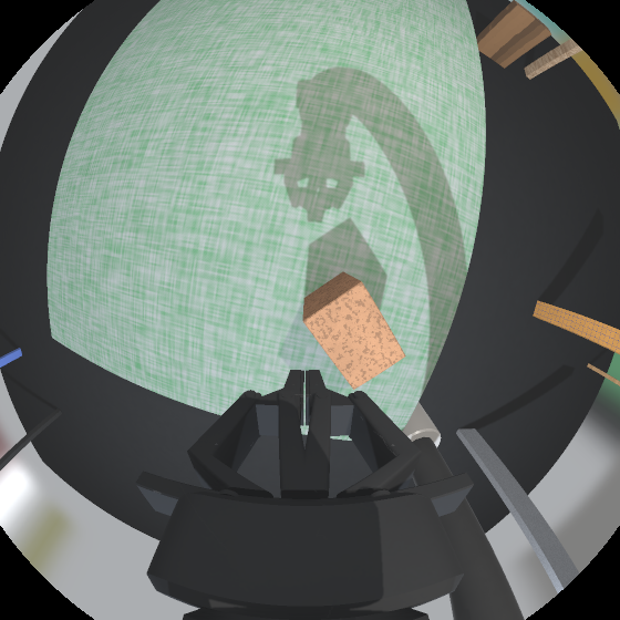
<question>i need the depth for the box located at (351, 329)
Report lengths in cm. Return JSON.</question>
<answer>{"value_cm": 18.6}</answer>
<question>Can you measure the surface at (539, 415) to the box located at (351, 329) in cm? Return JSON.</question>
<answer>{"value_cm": 253.6}</answer>
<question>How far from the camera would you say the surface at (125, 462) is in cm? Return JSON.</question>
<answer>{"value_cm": 129.5}</answer>
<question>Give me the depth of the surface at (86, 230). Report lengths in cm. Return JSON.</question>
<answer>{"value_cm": 24.4}</answer>
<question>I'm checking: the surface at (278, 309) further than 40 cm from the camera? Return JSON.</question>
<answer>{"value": false}</answer>
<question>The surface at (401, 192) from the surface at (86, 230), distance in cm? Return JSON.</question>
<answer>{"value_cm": 47.6}</answer>
